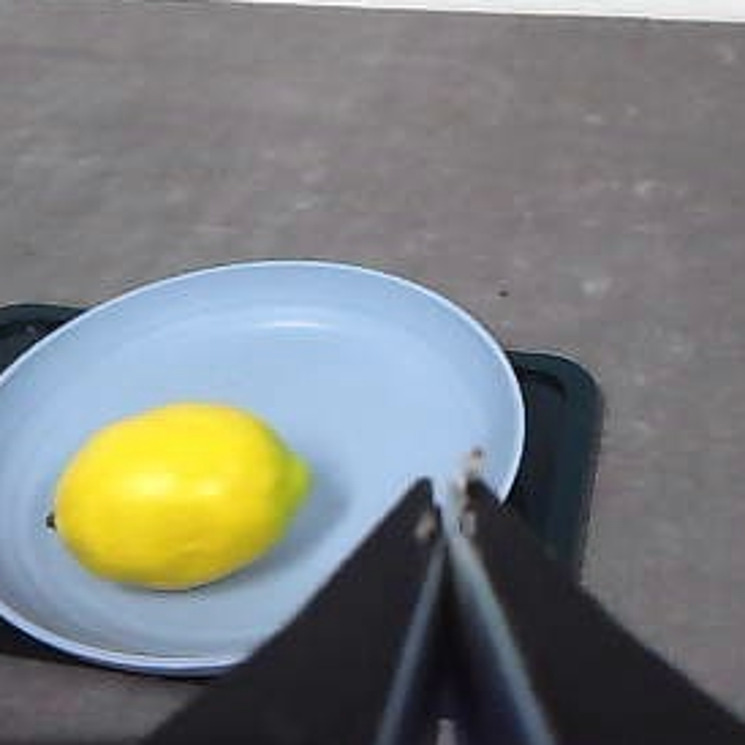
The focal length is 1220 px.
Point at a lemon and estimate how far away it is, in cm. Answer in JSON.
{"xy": [183, 493], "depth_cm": 37.8}
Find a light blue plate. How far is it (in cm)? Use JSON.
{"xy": [382, 384], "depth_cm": 47.8}
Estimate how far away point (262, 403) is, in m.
0.476
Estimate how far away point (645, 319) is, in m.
0.528
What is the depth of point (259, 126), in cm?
67.7
